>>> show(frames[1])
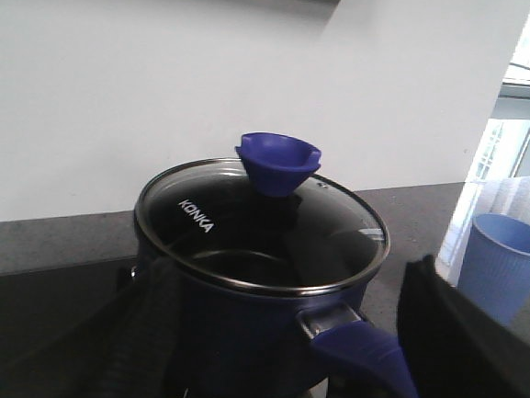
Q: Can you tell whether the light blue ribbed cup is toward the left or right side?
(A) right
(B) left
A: A
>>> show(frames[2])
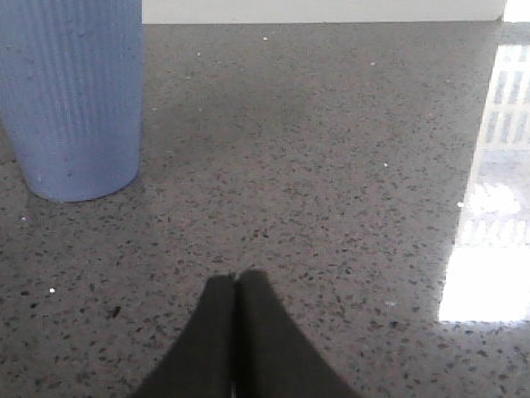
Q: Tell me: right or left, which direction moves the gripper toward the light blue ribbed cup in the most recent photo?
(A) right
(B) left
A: B
